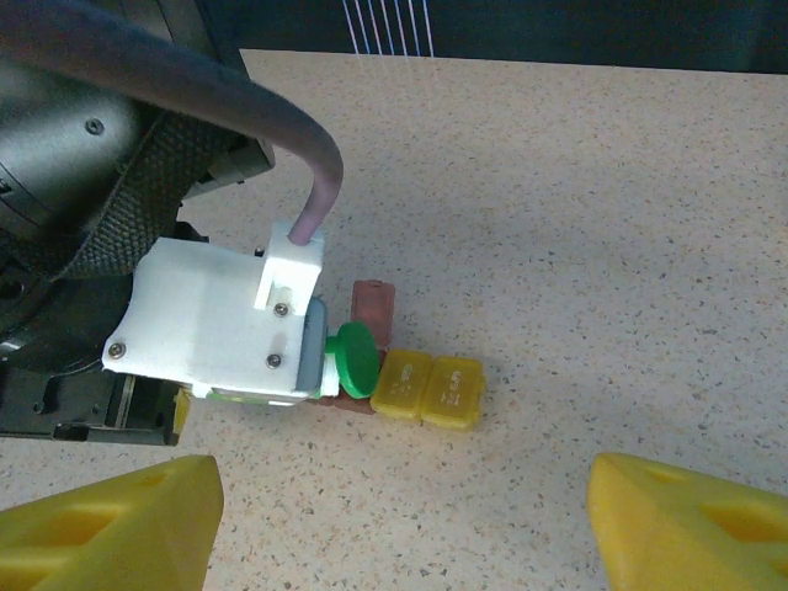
Prompt: Quick one: fingertip distance to the yellow container at 429,388, in cm? Leave out the unit.
Response: 17.7

